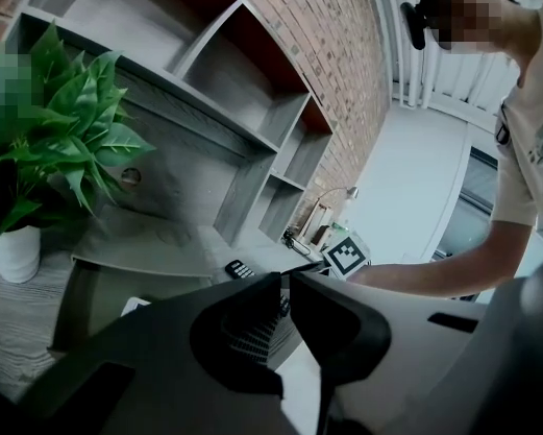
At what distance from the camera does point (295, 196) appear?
About 66.8 centimetres.

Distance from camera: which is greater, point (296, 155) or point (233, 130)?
Point (296, 155).

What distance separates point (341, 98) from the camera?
About 70.6 centimetres.

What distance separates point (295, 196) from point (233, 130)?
About 37.3 centimetres.

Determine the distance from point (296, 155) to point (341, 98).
About 49.5 centimetres.

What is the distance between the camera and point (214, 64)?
About 28.1 centimetres.

